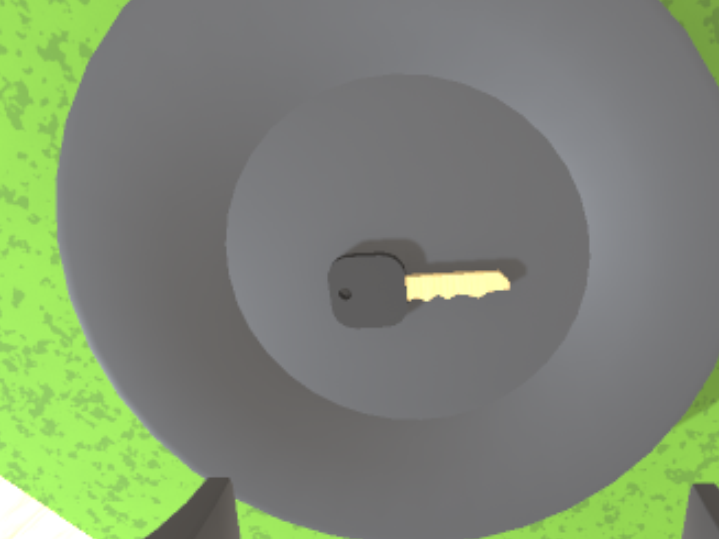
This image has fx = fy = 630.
[request] How much distance separates the camera from the key at [394, 289], in centimeters? Roughly is fine.
[reply] 20 centimeters
[request] Depth of the plate at [429, 155] from the viewer, in centimeters? Roughly is fine.
[reply] 19 centimeters
[request] Is it the surface at [330, 403] or the surface at [640, 71] that's closer to the camera?
[reply] The surface at [640, 71]
